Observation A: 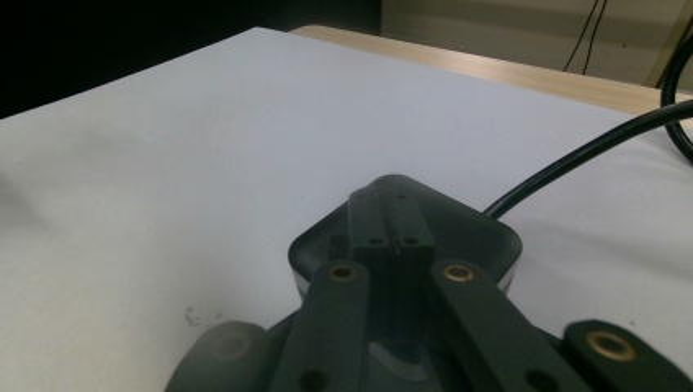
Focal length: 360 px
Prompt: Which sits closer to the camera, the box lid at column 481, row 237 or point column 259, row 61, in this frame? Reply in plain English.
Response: In this photo, of the box lid at column 481, row 237 and point column 259, row 61, the one closer to the camera is the box lid at column 481, row 237.

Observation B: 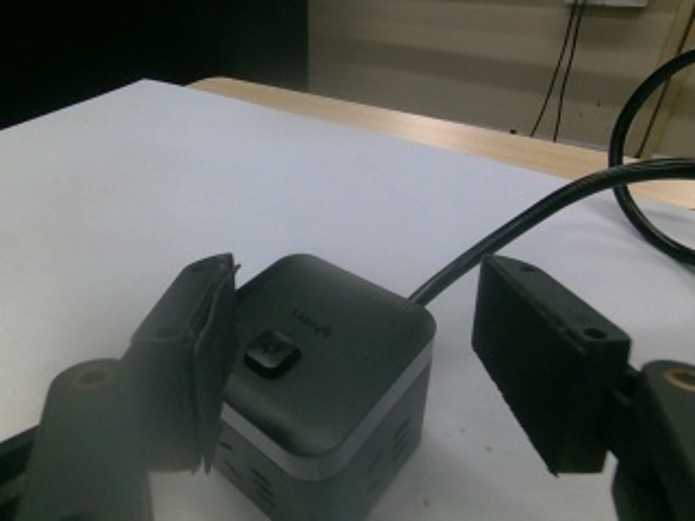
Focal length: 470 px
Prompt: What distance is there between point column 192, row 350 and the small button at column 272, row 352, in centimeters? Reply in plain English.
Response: The segment joining point column 192, row 350 and the small button at column 272, row 352 has a length of 5.4 centimetres.

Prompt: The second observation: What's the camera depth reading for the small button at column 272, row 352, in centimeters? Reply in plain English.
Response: Looking through the camera, the small button at column 272, row 352 is about 12.5 centimetres away.

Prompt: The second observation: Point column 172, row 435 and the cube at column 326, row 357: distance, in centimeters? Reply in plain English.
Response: In the real scene, point column 172, row 435 and the cube at column 326, row 357 are separated by 5.9 centimetres, point to point.

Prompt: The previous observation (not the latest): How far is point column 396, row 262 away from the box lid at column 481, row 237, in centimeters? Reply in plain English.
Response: The segment joining point column 396, row 262 and the box lid at column 481, row 237 has a length of 4.8 centimetres.

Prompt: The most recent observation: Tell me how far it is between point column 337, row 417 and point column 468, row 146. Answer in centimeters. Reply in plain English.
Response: The direct distance between point column 337, row 417 and point column 468, row 146 works out to 33.8 centimetres.

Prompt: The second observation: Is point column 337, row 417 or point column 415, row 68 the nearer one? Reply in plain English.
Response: Comparing how far point column 337, row 417 and point column 415, row 68 are from the camera, the nearer is point column 337, row 417.

